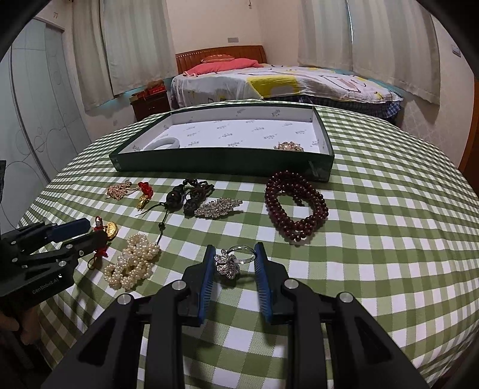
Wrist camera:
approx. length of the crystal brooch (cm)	4.6
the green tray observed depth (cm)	20.7
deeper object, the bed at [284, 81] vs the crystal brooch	bed
